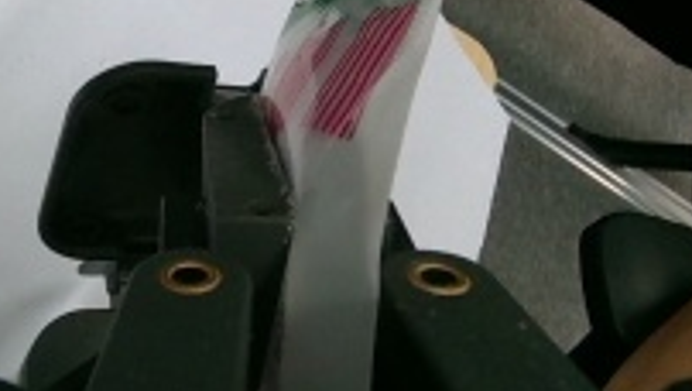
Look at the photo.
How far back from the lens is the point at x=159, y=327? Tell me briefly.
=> Somewhere near 65 millimeters.
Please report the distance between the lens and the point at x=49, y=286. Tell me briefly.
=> I'd say 284 millimeters.
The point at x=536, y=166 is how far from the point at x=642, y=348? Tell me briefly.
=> That's roughly 1043 millimeters.
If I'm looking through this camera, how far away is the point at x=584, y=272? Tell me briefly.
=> About 436 millimeters from the camera.
